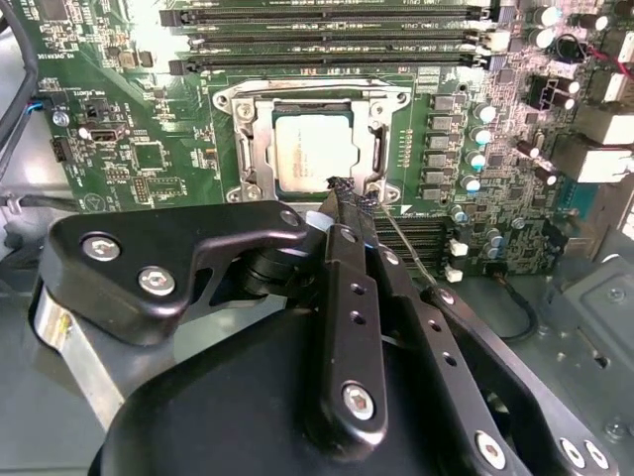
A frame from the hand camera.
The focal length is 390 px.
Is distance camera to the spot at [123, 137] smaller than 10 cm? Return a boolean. false
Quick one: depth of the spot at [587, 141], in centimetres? About 20.1 cm from the camera.
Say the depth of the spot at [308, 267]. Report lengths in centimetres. Depth: 11.3 cm.
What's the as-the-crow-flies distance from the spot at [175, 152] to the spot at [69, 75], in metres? I get 0.062 m.
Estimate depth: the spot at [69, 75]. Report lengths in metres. 0.198 m.
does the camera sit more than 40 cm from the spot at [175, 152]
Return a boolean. false
